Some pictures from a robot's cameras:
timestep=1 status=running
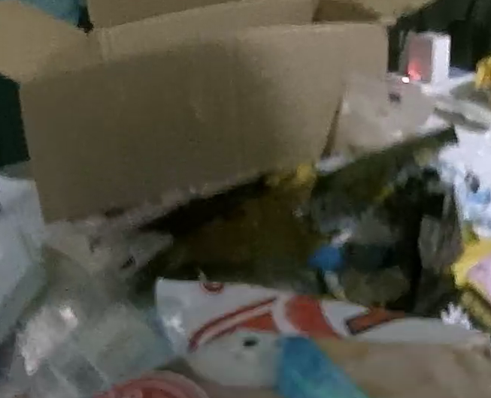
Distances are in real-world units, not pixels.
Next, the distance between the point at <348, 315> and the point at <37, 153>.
about 0.291 meters

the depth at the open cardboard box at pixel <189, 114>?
about 0.313 meters

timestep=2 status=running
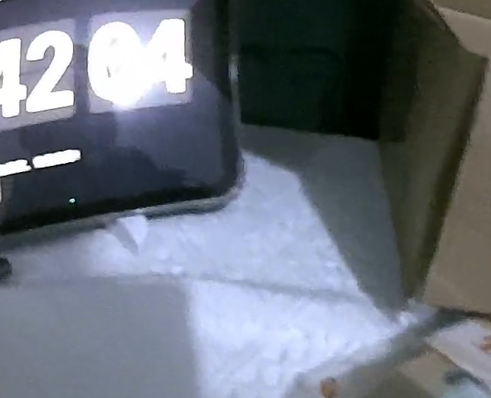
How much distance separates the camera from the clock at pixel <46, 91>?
about 0.241 meters

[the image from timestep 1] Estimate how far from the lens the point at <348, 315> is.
about 0.087 meters

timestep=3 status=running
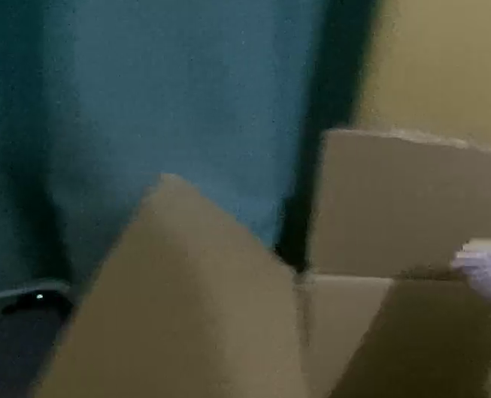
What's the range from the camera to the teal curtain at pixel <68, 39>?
about 0.211 meters

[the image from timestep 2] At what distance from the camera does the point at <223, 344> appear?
about 0.193 meters

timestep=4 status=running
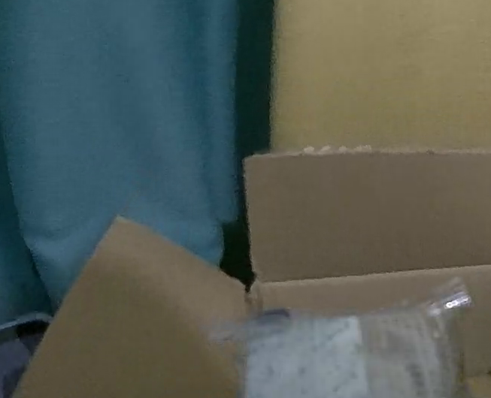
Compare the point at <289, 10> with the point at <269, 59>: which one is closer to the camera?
the point at <289, 10>

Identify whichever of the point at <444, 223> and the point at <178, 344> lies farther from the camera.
the point at <444, 223>

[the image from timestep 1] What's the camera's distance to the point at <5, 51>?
about 0.340 meters

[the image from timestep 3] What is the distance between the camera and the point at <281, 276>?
about 0.293 meters

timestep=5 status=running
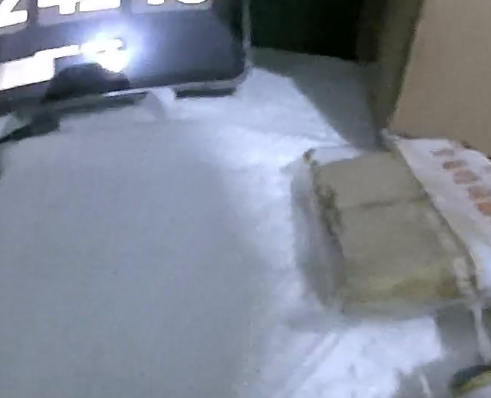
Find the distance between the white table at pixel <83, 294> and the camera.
about 0.176 meters

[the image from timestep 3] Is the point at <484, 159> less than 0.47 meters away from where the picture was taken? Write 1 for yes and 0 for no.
1

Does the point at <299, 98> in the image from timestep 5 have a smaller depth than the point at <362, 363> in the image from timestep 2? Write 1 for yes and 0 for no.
0

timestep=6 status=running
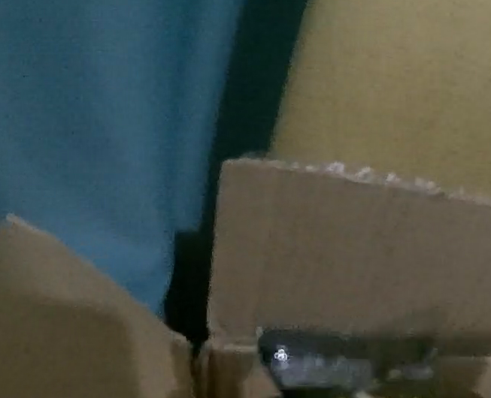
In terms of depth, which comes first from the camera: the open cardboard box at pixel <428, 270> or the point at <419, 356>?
the point at <419, 356>

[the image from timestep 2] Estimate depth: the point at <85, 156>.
about 0.249 meters

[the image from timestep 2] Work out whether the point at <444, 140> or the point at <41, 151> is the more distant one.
the point at <41, 151>

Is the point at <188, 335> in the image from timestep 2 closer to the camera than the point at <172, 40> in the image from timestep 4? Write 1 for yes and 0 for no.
1

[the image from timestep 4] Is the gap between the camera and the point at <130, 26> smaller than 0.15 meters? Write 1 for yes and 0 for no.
0

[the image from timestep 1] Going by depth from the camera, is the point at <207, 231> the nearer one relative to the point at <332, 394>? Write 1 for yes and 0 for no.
0

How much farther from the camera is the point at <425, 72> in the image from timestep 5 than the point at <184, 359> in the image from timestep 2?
0.051 meters

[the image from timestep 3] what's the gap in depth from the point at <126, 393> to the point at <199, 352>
about 0.041 meters

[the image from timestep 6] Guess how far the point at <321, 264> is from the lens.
about 0.205 meters

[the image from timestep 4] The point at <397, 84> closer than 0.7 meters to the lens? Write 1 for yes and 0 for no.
1

